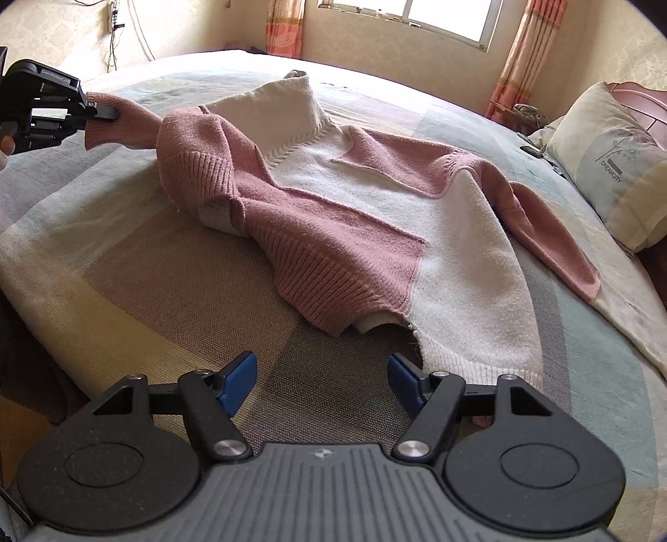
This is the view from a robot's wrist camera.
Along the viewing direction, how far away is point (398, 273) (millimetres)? 227
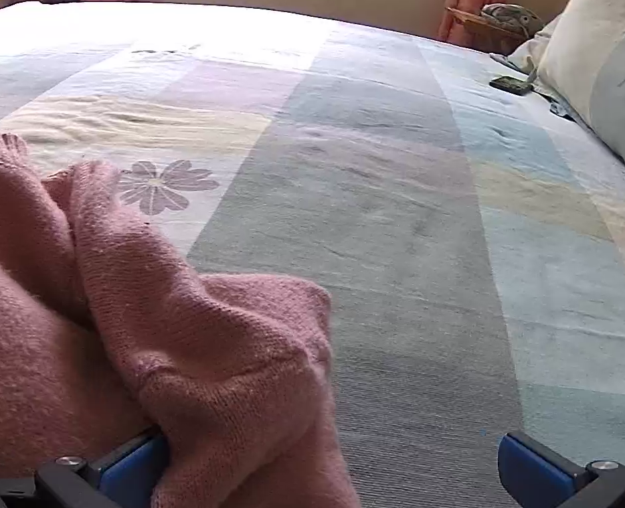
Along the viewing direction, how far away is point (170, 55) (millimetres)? 804
